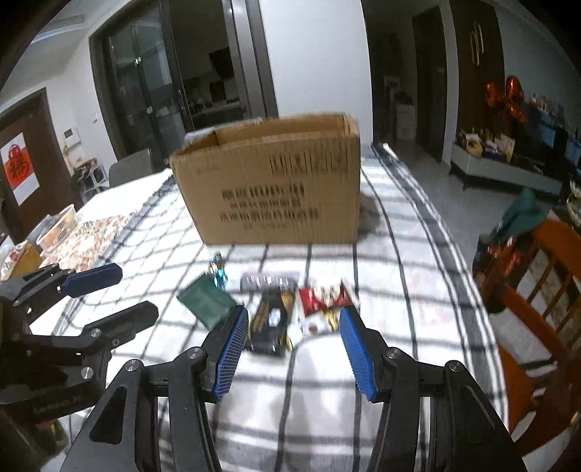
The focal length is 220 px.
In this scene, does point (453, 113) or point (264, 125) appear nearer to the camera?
point (264, 125)

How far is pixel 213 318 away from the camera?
0.230 metres

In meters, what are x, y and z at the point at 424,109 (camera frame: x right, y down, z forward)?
(1.816, -1.960, 2.256)

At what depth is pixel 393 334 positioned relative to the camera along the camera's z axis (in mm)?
199

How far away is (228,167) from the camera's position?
9.42 inches

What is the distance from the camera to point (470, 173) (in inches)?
61.42

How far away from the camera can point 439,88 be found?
1707 mm

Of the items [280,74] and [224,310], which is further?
[280,74]

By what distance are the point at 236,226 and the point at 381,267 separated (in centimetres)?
20.0

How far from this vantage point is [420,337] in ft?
0.621

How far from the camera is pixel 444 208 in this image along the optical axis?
5.002 ft

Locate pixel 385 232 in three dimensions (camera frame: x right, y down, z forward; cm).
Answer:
(13.5, -2.5, 31.1)

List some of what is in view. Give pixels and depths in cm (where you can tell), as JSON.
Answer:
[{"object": "green packet", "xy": [207, 301], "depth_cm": 24.9}, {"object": "red packet", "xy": [324, 297], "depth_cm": 22.4}, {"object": "black-and-gold packet", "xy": [274, 320], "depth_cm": 21.9}, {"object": "blue-wrapped candy", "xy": [218, 272], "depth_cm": 27.2}, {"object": "open cardboard box", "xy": [276, 181], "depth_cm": 24.5}, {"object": "basket", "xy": [58, 224]}]

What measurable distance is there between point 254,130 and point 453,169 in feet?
8.171

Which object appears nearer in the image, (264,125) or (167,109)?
(264,125)

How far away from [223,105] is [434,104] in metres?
3.010

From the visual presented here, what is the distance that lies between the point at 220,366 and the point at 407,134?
373.9 centimetres

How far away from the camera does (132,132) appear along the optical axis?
4.679ft
